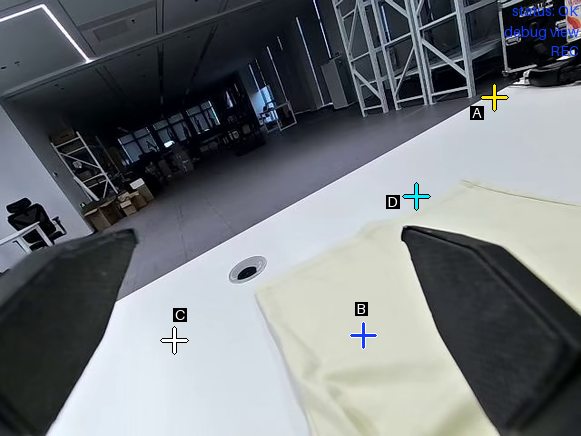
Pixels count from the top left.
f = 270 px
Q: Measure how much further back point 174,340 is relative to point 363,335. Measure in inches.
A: around 3.1 in
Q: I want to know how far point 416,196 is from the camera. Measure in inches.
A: around 14.9 in
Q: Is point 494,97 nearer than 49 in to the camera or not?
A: yes
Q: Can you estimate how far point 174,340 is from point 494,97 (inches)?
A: around 31.4 in
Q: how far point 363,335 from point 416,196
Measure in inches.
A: around 9.1 in
